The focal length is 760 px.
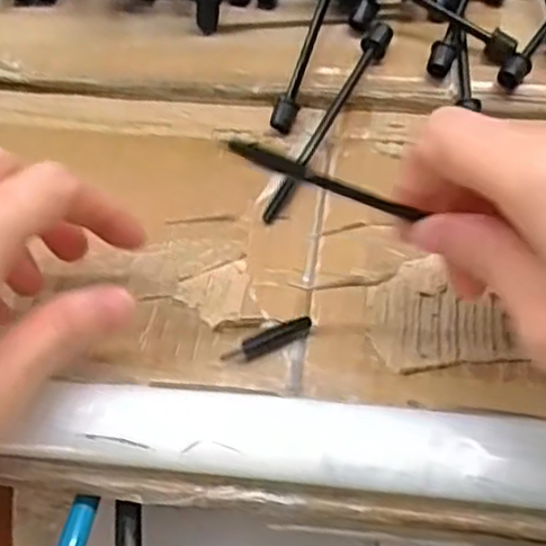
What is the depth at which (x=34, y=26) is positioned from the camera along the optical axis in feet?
1.112

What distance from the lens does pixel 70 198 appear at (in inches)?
8.77

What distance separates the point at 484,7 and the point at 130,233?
192 millimetres

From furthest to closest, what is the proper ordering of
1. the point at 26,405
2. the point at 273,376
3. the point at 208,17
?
1. the point at 208,17
2. the point at 273,376
3. the point at 26,405

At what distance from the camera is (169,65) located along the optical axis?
1.075 ft

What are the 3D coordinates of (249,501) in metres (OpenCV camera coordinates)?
(-0.007, 0.070, 0.230)

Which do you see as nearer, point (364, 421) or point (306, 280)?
point (364, 421)

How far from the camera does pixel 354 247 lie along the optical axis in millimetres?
280

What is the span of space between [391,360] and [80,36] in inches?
7.80

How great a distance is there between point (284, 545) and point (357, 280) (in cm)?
11.2

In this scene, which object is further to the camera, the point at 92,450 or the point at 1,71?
the point at 1,71

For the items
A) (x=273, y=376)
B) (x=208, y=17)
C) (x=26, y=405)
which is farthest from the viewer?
(x=208, y=17)

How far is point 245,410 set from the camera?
229 mm

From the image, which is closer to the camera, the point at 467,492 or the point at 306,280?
the point at 467,492

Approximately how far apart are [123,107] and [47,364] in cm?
14.5

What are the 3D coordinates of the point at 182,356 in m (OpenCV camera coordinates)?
(-0.031, 0.028, 0.257)

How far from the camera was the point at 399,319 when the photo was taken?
264 millimetres

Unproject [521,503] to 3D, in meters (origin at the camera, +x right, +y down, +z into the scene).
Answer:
(0.073, 0.068, 0.216)

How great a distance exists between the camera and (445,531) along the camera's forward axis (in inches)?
8.96

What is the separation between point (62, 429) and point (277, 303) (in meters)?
0.085

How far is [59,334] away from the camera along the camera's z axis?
22.0 centimetres

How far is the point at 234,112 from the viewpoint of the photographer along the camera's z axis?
0.323 meters

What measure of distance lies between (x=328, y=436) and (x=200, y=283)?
0.080 meters
